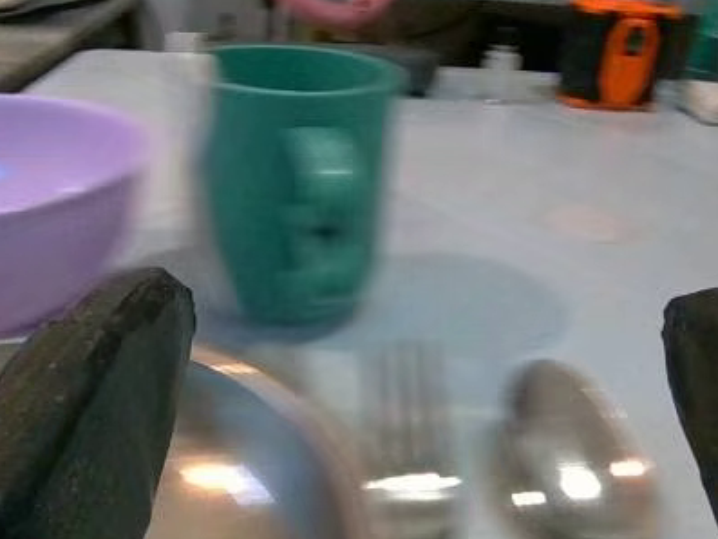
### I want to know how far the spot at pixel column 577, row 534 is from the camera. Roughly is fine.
~0.18 m

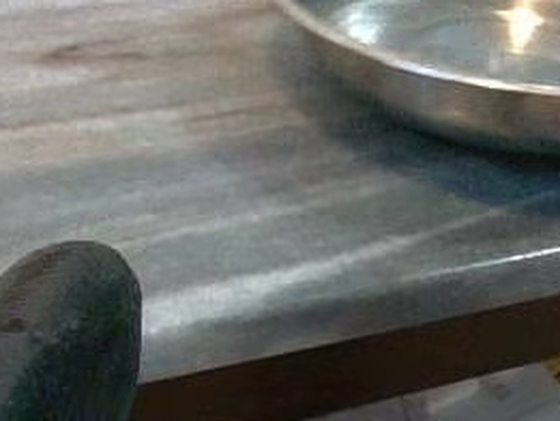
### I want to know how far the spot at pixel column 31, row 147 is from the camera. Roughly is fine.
~0.22 m

